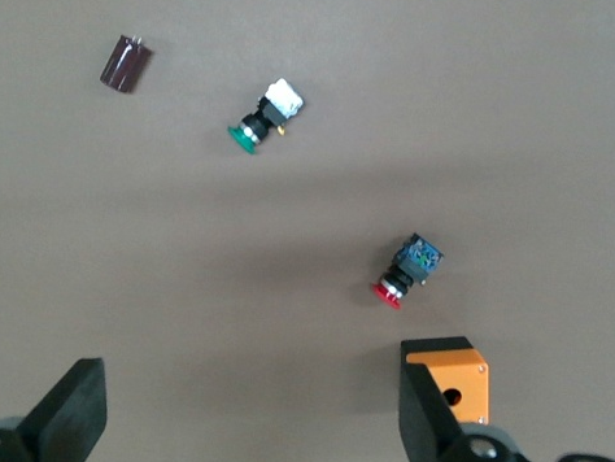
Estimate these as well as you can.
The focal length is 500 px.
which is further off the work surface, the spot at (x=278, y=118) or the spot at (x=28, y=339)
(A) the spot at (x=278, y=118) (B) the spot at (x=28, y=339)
(A) the spot at (x=278, y=118)

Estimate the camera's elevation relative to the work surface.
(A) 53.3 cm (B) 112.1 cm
(A) 53.3 cm

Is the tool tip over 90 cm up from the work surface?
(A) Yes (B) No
(B) No

